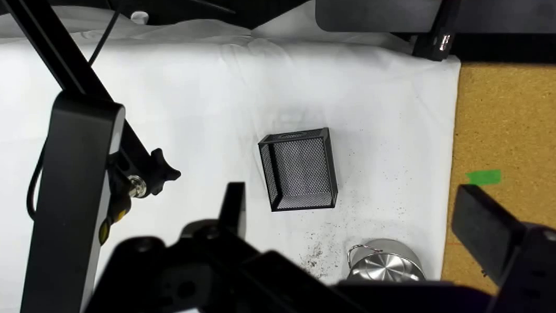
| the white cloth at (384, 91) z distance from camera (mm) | 573 |
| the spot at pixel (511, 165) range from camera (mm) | 562 |
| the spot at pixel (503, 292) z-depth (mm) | 83 |
